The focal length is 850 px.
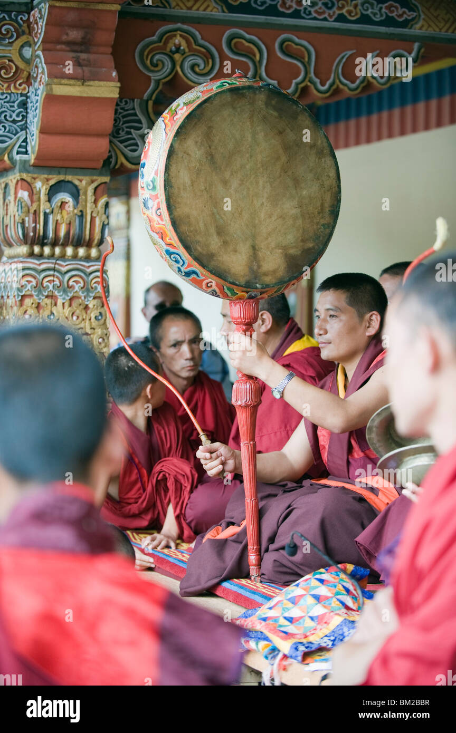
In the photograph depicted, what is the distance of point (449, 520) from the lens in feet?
3.93

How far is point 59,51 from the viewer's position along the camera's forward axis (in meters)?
3.43

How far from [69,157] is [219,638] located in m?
2.99

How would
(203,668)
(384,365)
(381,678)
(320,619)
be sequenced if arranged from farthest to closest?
(384,365) → (320,619) → (381,678) → (203,668)

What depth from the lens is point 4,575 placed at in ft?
3.54

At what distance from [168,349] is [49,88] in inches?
60.7

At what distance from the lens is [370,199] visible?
7.05 m

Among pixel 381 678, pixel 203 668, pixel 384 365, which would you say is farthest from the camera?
pixel 384 365

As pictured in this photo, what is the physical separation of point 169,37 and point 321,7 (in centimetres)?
70

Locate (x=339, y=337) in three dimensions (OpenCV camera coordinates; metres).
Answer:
(0.43, -0.11, 3.26)

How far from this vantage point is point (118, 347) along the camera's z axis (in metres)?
4.23

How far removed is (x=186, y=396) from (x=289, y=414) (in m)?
0.93

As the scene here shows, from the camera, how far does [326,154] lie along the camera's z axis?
287 cm

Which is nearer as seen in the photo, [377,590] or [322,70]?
[377,590]

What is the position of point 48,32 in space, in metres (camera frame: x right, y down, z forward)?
(-0.72, -1.35, 3.42)

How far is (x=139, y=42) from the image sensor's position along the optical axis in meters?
3.71

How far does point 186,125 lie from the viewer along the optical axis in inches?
107

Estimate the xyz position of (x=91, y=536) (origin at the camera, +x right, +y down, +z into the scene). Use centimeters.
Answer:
(-18, 22, 112)

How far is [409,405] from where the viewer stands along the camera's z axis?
1284 millimetres

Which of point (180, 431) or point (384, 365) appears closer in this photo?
point (384, 365)

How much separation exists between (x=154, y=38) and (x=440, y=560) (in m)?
3.09

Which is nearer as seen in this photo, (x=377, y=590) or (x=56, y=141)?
(x=377, y=590)

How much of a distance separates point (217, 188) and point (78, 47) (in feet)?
3.80
